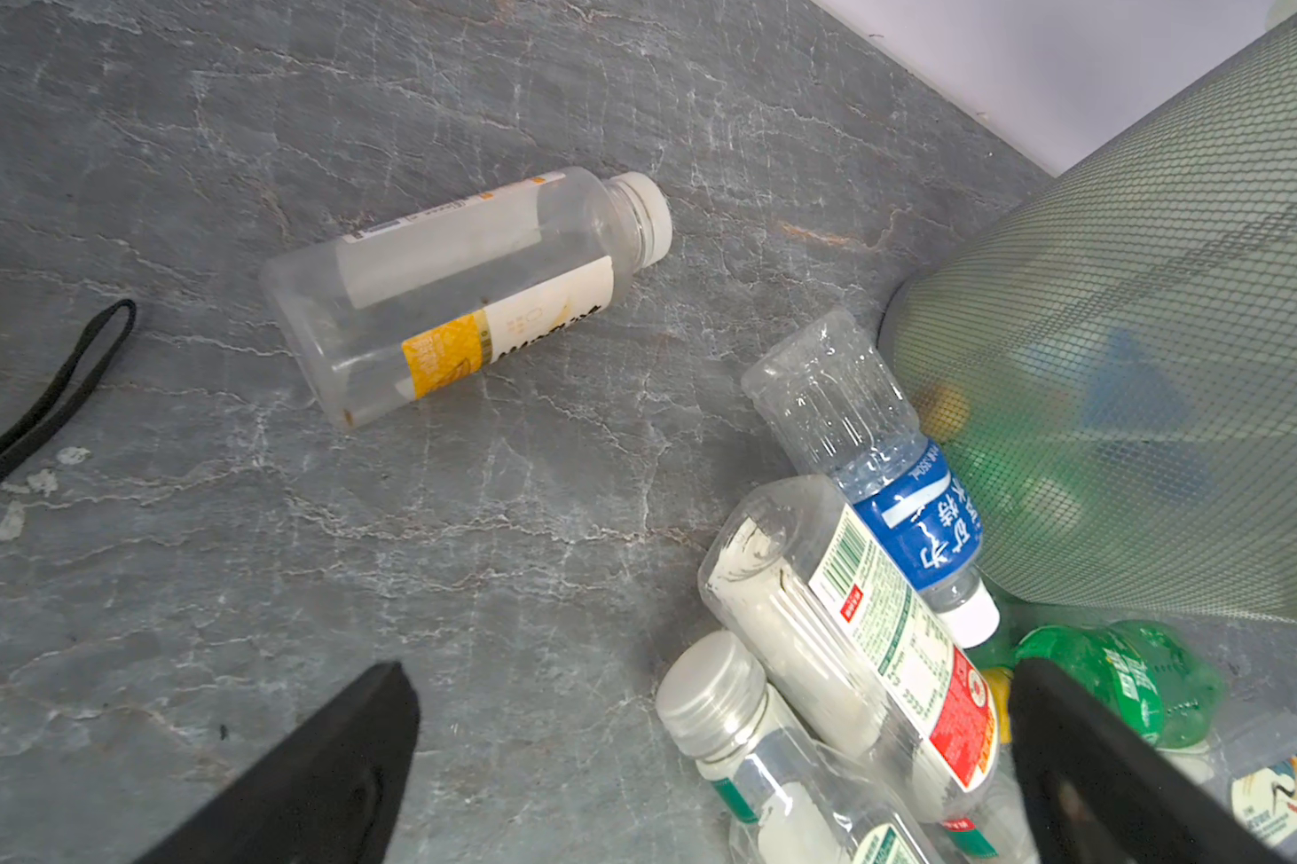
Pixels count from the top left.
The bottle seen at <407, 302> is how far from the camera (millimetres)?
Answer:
196 millimetres
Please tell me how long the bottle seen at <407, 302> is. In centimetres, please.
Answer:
15.1 centimetres
